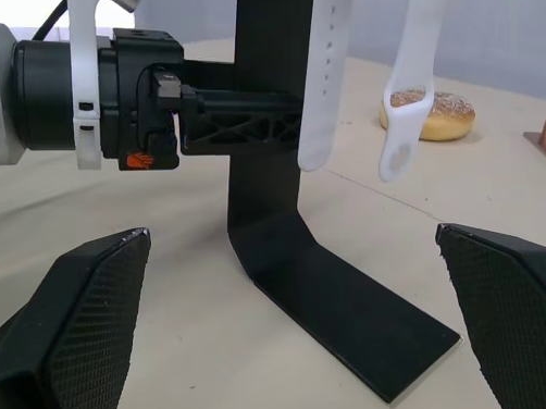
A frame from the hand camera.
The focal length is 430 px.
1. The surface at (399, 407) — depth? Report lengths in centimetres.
approx. 17 cm
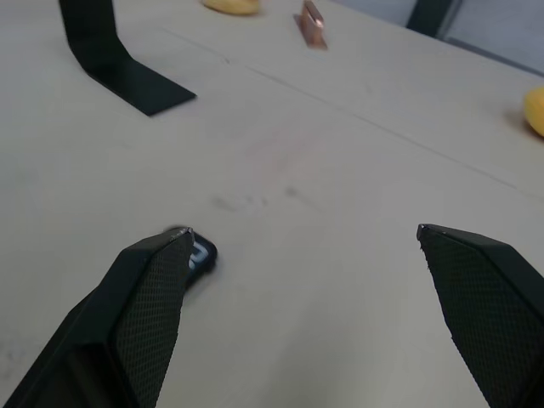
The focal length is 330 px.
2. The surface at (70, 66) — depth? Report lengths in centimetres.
approx. 30 cm
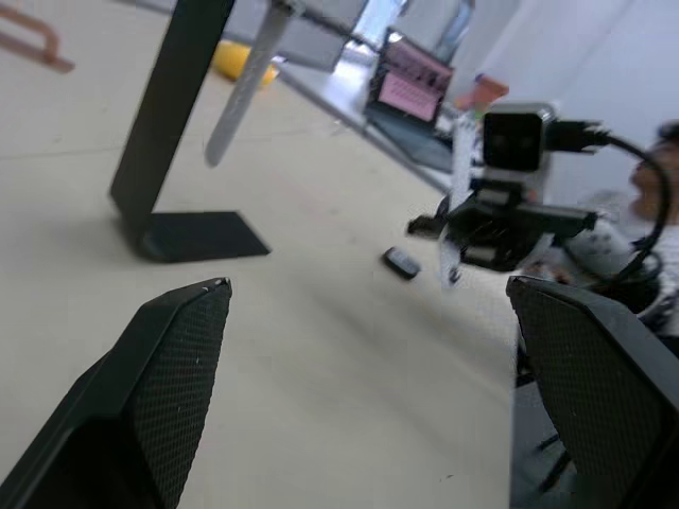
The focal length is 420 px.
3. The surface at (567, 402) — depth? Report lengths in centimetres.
approx. 8 cm
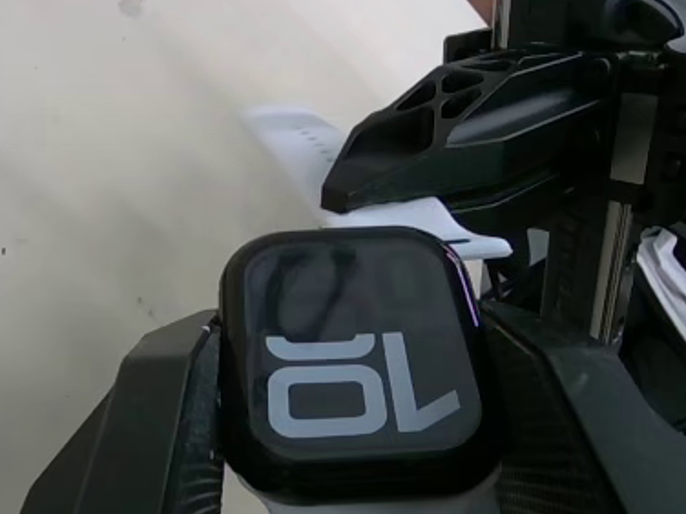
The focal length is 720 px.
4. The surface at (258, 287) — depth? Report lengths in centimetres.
approx. 10 cm
